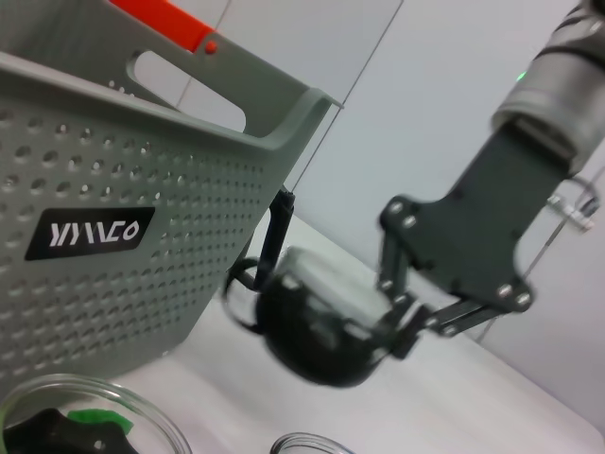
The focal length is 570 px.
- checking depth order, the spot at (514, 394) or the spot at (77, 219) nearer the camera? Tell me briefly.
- Should be the spot at (77, 219).
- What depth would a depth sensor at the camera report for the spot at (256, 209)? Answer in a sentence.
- Its depth is about 0.344 m.
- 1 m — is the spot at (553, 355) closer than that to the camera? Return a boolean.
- True
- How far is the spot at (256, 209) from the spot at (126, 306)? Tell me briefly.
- Close to 0.101 m.
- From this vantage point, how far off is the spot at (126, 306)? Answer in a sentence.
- It's about 0.276 m away.
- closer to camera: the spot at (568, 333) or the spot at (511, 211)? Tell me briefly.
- Closer: the spot at (511, 211)
